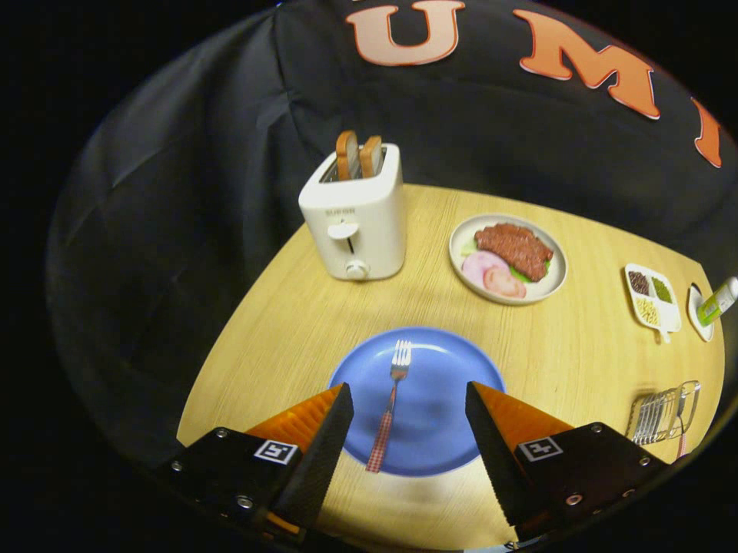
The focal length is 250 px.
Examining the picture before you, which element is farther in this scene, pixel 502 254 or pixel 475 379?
pixel 502 254

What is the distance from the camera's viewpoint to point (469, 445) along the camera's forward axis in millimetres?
194

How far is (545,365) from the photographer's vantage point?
0.24 m

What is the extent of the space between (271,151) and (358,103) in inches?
12.63

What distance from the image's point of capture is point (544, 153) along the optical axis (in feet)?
1.41

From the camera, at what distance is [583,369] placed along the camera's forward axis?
0.729 feet

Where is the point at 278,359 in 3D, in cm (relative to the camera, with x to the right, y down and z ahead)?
(-13.2, 13.0, 32.4)

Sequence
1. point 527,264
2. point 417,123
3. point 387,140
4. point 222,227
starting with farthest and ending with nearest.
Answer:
point 222,227 > point 387,140 > point 417,123 > point 527,264

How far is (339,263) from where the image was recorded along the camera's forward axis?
363 millimetres

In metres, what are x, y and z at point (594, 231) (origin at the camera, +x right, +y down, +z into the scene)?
(0.487, -0.125, 0.382)

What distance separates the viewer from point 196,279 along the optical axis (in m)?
0.67

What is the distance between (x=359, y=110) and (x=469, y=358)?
76.9cm

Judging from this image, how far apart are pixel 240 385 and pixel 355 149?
426mm

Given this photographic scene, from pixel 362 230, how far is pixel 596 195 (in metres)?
0.62

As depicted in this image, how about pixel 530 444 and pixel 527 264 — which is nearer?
pixel 530 444

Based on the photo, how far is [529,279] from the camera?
335 millimetres

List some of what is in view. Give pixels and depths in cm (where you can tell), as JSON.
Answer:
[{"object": "fork", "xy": [390, 407], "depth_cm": 24.4}, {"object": "blue plate", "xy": [449, 430], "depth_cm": 21.7}, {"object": "wire cutlery holder", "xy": [662, 413]}, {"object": "counter", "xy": [580, 361], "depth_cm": 23.1}]

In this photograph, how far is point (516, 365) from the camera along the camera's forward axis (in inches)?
10.16
